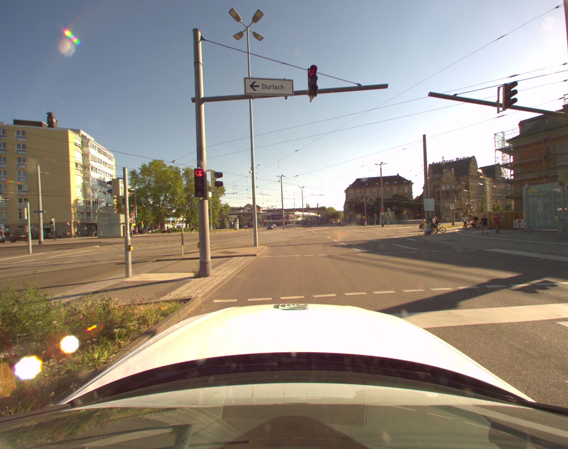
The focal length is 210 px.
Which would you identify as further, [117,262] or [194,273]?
[117,262]

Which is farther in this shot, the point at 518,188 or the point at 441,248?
the point at 518,188

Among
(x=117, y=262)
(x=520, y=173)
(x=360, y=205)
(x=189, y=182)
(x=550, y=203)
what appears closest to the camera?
(x=117, y=262)

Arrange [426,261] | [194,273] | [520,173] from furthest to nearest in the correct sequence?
[520,173], [426,261], [194,273]

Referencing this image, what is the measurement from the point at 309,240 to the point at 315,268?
11831mm

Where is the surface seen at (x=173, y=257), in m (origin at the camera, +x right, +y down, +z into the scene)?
(-5.50, 1.64, 10.17)

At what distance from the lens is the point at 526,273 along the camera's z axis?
6.34 meters

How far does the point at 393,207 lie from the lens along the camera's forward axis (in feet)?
253

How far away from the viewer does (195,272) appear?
637cm

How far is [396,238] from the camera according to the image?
747 inches

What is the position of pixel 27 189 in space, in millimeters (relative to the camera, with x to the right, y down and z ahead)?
(-52757, -6653, 43093)

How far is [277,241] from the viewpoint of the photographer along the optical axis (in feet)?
59.6

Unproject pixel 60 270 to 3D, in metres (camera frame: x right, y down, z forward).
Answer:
(-8.96, 1.85, 8.36)

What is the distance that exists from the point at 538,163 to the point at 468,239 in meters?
19.6

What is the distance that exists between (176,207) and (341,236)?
5176 centimetres

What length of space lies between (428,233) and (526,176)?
53.1ft

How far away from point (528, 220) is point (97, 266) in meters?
32.4

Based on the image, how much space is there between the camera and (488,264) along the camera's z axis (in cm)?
764

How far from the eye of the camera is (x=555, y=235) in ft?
49.5

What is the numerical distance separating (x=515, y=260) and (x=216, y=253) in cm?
1300

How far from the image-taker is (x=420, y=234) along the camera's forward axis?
77.5 feet

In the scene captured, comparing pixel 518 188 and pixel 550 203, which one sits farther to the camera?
pixel 518 188

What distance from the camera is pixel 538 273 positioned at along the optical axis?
6.23 metres
